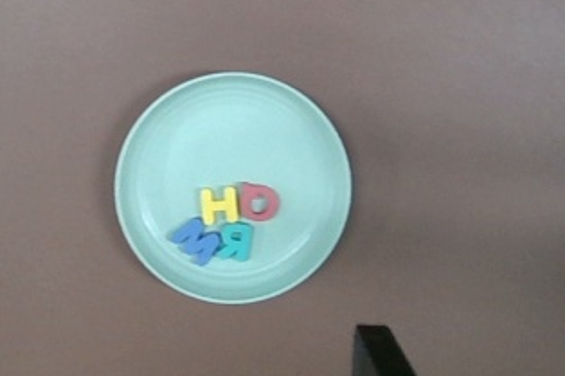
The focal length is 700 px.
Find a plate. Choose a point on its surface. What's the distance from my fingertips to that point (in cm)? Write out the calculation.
Where the fingertips would meet: at (149, 359), depth ~ 16.4 cm
Plate: at (233, 173), depth ~ 61.3 cm
Forward = object depth - fingertip depth = 61.3 - 16.4 = 44.9 cm
Right of the fingertips ~ 4.6 cm
Down from the fingertips ~ 0.6 cm
Straight-line distance = sqrt(forward**2 + right**2 + down**2) = sqrt(44.9**2 + 4.6**2 + 0.6**2) = 45.1 cm
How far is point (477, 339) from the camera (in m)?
0.635
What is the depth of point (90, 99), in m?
0.610
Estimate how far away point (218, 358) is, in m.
0.633
